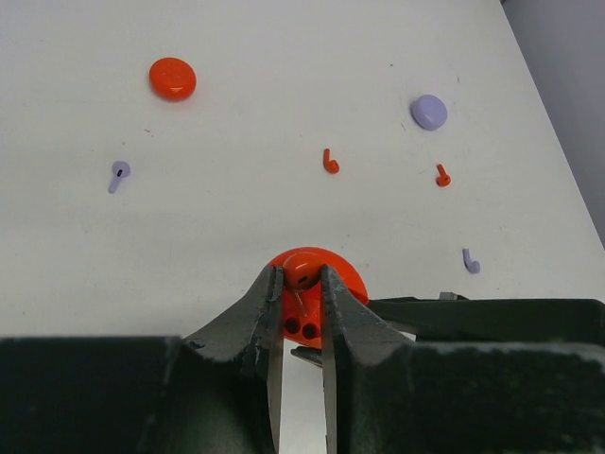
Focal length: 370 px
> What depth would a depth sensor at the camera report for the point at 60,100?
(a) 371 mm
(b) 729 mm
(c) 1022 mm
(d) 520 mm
a
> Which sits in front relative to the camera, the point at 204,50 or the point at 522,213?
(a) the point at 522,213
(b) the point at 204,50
b
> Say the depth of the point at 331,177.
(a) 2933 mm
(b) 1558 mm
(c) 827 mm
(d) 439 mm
d
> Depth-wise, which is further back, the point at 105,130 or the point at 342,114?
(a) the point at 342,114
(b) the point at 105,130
a
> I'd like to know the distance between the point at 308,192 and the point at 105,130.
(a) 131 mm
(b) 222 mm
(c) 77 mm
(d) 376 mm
b
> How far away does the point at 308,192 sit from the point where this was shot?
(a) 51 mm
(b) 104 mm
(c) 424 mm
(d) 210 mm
c
